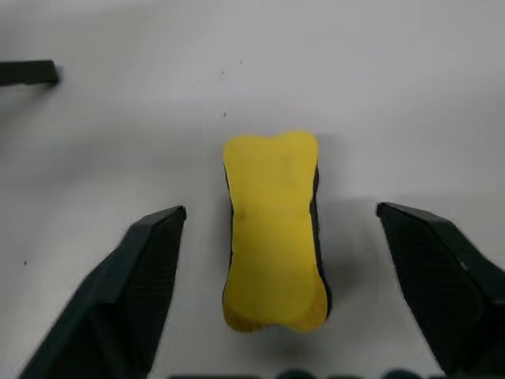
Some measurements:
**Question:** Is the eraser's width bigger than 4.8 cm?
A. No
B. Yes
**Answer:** A. No

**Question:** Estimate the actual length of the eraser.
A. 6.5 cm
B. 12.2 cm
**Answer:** A. 6.5 cm

